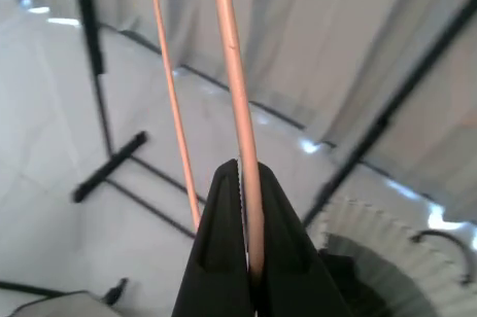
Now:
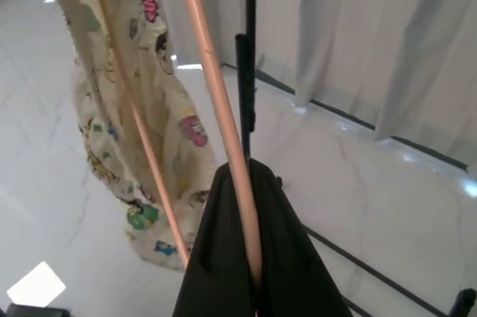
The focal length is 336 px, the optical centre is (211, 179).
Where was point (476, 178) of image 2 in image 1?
[310, 138]
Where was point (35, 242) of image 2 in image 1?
out of view
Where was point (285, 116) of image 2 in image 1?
[157, 78]
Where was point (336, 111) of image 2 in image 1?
[204, 76]
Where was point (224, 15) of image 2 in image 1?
out of view
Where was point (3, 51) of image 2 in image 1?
out of view
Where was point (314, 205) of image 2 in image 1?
[176, 158]
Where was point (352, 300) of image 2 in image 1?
hidden
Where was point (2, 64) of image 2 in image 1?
out of view
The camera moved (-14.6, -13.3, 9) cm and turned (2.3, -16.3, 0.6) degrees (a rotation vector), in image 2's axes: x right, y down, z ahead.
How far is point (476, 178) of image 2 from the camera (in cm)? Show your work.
Same point in image 1: (310, 138)
Lens distortion: too large to triangulate
Depth by eye ≈ 125.5 cm
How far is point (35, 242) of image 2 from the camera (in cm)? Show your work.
Same point in image 1: out of view, so can't triangulate
Depth by eye ≈ 131.1 cm
